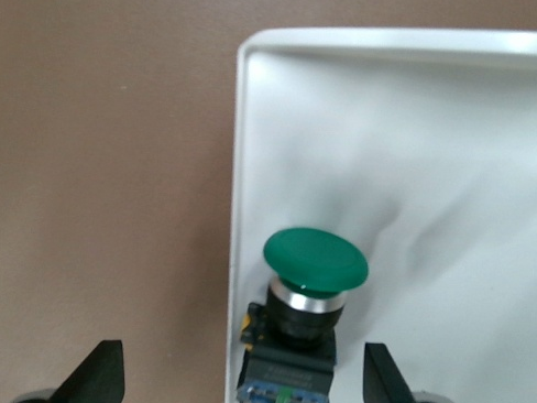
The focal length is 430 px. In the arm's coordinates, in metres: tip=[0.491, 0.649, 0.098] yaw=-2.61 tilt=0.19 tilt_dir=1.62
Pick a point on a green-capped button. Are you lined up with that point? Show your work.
Green-capped button: pixel (320, 264)
Where the gripper would land: (247, 354)
Error right in the image ≈ 0.028 m
Error up in the image ≈ 0.037 m
Image right, in the arm's axes = (cos(yaw), sin(yaw)) = (cos(-2.61), sin(-2.61)) = (-0.862, -0.507)
Image up, in the arm's axes = (-sin(yaw), cos(yaw)) = (0.507, -0.862)
Move = error right × image right + error up × image up = 0.028 × (-0.862, -0.507) + 0.037 × (0.507, -0.862) = (-0.005, -0.046) m
Goal = tip + move = (0.491, 0.649) + (-0.005, -0.046) = (0.486, 0.603) m
Distance to move = √((-0.005)² + (-0.046)²) = 0.046 m
Lined up (within 0.02 m)? 0.046 ≥ 0.02, so no
